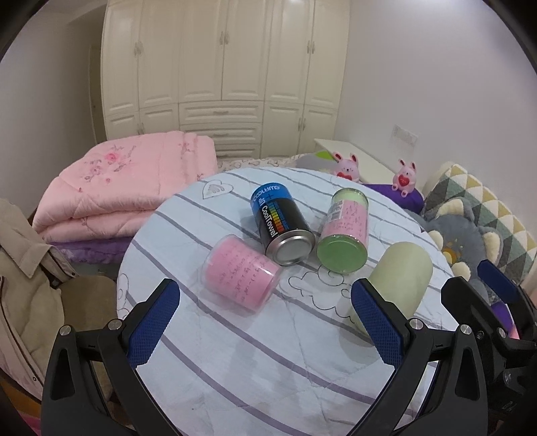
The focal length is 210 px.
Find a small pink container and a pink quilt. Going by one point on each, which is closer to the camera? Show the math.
Small pink container: at (235, 271), depth ≈ 18.7 cm
Pink quilt: at (107, 194), depth ≈ 61.4 cm
Comparison: 18.7 < 61.4
Closer: small pink container
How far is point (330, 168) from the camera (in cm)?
121.5
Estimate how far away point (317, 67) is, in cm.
152.0
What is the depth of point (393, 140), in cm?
120.3
